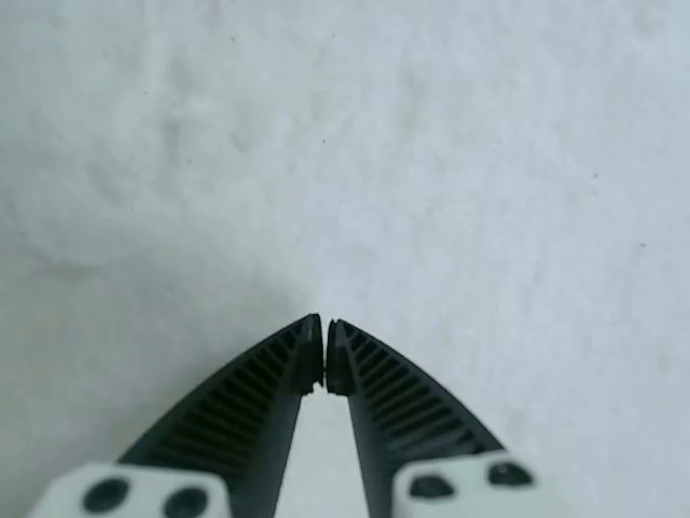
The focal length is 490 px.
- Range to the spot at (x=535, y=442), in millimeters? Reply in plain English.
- The camera is separated from the spot at (x=535, y=442) by 183 millimeters.
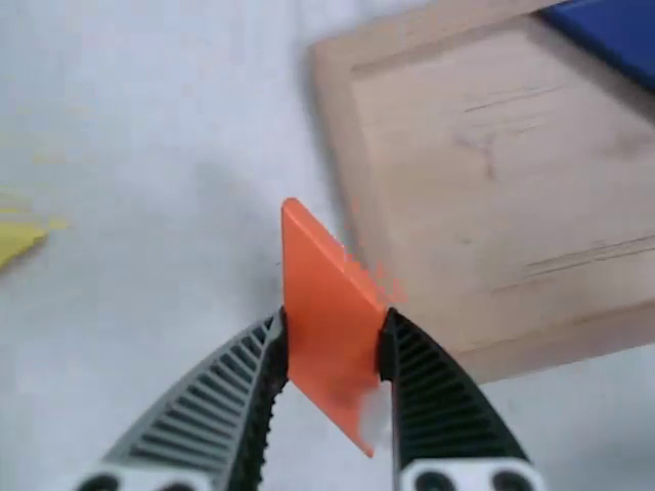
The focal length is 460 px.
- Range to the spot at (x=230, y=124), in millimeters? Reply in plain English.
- The camera is separated from the spot at (x=230, y=124) by 132 millimeters.
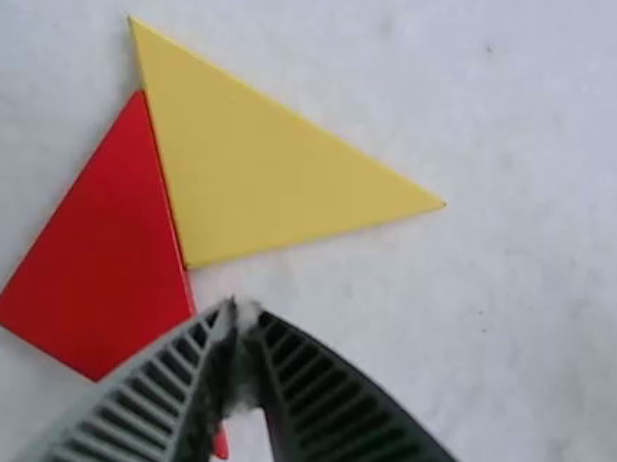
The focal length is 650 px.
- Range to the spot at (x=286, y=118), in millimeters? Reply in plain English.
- The camera is separated from the spot at (x=286, y=118) by 155 millimeters.
